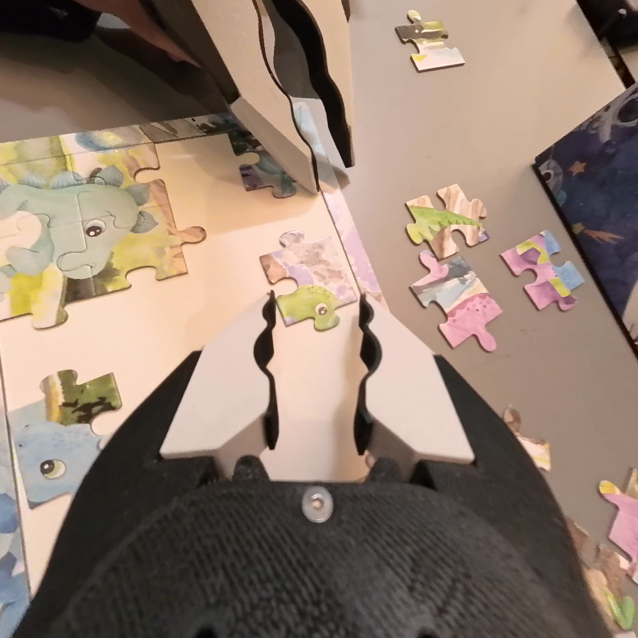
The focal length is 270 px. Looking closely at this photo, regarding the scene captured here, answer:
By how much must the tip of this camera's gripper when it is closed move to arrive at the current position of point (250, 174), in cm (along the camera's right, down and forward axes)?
(-4.4, -7.9, 2.1)

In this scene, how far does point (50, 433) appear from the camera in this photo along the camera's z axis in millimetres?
127

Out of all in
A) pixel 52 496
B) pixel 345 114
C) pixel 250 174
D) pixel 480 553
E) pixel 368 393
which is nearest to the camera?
pixel 480 553

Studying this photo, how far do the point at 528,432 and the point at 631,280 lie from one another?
0.407 feet

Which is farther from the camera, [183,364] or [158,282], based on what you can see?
[158,282]

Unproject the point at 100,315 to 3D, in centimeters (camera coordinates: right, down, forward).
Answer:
(-11.6, -0.2, 14.2)

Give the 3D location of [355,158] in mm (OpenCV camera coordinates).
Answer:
(26, -113, 188)

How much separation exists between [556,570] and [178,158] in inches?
9.04

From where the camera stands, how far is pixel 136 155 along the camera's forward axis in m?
0.17

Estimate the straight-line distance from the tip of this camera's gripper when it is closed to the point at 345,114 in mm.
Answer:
102

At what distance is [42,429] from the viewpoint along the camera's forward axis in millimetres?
127

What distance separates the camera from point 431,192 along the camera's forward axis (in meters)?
0.19

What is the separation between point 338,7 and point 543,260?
19.5 cm

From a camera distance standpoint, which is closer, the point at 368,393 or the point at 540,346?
the point at 368,393

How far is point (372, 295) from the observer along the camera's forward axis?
0.17 metres

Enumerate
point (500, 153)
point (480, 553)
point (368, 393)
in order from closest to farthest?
1. point (480, 553)
2. point (368, 393)
3. point (500, 153)

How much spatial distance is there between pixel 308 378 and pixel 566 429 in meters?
0.16

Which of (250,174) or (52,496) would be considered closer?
(52,496)

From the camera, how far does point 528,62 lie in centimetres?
23.5

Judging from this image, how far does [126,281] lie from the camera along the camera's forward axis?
14.8cm

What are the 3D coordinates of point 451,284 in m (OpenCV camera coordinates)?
(0.087, -0.023, 0.176)

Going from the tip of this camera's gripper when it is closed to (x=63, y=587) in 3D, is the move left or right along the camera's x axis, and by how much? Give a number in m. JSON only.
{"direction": "left", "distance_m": 0.041}

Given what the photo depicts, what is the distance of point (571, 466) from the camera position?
0.520 feet

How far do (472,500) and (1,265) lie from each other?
22.5 centimetres

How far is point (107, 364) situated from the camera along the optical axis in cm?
13.7

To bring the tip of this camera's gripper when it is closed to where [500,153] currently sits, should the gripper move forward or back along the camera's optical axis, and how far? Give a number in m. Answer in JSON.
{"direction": "forward", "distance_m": 0.055}
